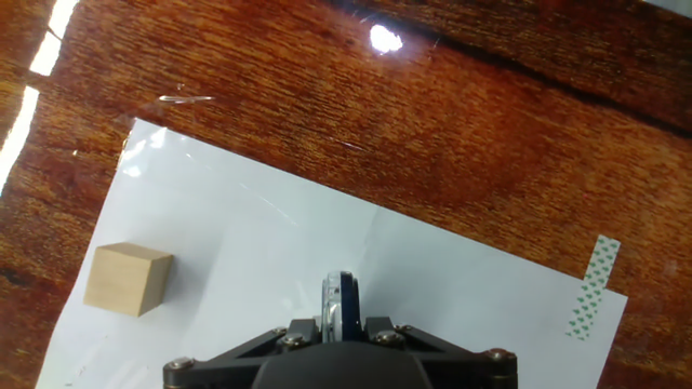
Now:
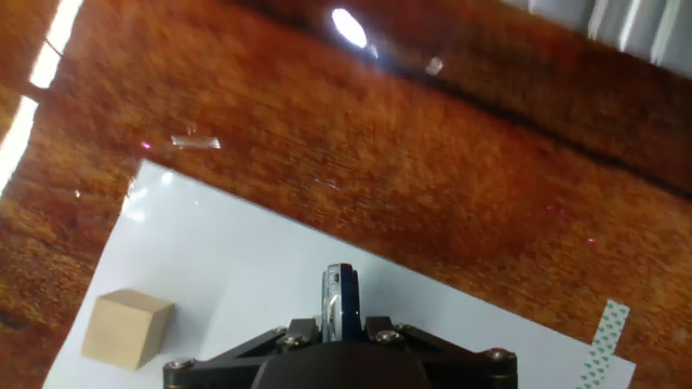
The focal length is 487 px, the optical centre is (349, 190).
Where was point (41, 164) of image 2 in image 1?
[37, 125]
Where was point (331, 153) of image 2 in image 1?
[319, 103]
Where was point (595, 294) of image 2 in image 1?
[585, 230]
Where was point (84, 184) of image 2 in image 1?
[80, 142]
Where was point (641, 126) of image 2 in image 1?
[627, 62]
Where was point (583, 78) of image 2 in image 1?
[568, 16]
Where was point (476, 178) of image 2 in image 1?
[464, 121]
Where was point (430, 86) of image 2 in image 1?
[416, 32]
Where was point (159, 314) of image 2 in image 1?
[158, 264]
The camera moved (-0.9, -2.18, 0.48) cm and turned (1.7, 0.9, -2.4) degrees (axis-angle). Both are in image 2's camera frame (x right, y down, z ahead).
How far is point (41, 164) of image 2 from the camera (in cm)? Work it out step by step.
Same point in image 1: (37, 125)
Lens distortion: small
With the camera's turn undone = (37, 125) rotated by (-1.7, -0.9, 2.4) degrees = (30, 126)
Disparity in y = 126 - 164 = -38 px
Pixels from centre = 126 - 190 = -64 px
Depth = (focal length * move down - pixels from centre * move ahead) / disparity = (487 * (-2.18) - (-64) * 0.48) / (-38) = (-1061.66 - (-30.72)) / (-38) = -1030.94 / (-38) = 27.1 cm
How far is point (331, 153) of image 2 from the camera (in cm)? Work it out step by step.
Same point in image 1: (319, 103)
Lens distortion: small
With the camera's turn undone = (319, 103) rotated by (-1.7, -0.9, 2.4) degrees = (315, 116)
Disparity in y = 116 - 153 = -37 px
Pixels from centre = 116 - 190 = -74 px
Depth = (focal length * move down - pixels from centre * move ahead) / disparity = (487 * (-2.18) - (-74) * 0.48) / (-37) = (-1061.66 - (-35.52)) / (-37) = -1026.14 / (-37) = 27.7 cm
